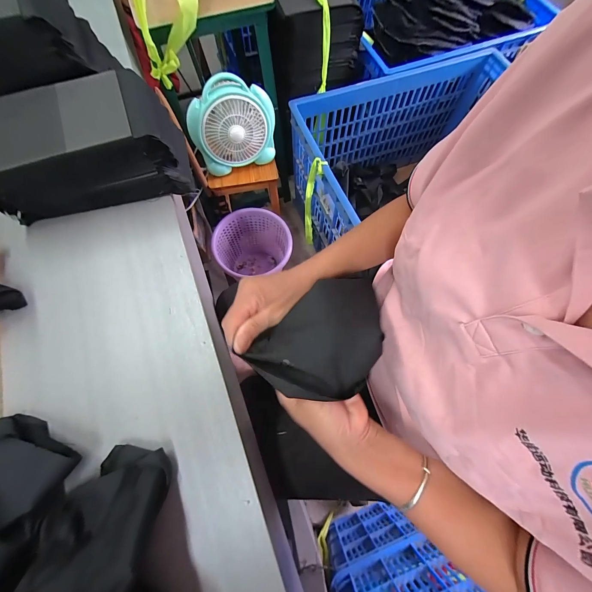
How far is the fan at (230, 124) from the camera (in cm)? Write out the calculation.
Edge pixels: (225, 71), (225, 175)
Actual size ≈ 29.8 cm
Apparent size = 175 − 71 = 104 px
Focal length ≈ 280 px
Depth = focal length × actual size / apparent size = 280 × 29.8 / 104 = 80.2 cm
